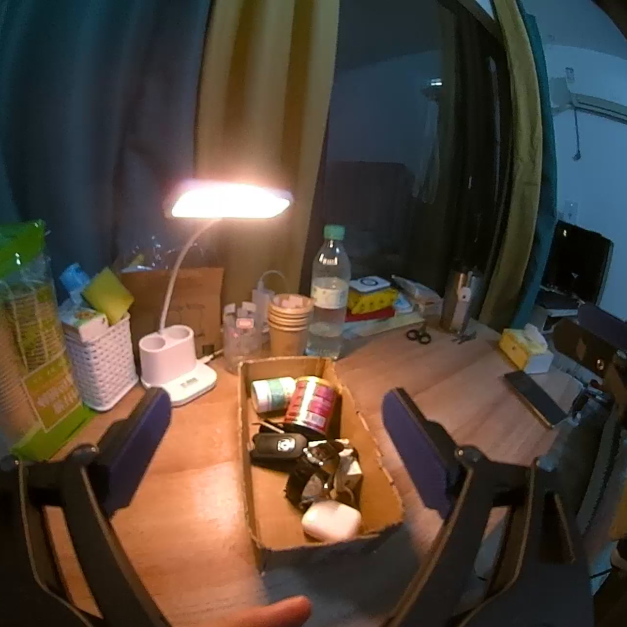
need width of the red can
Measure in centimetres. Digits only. 5.1
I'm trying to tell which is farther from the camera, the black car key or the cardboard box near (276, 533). black car key
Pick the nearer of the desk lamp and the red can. red can
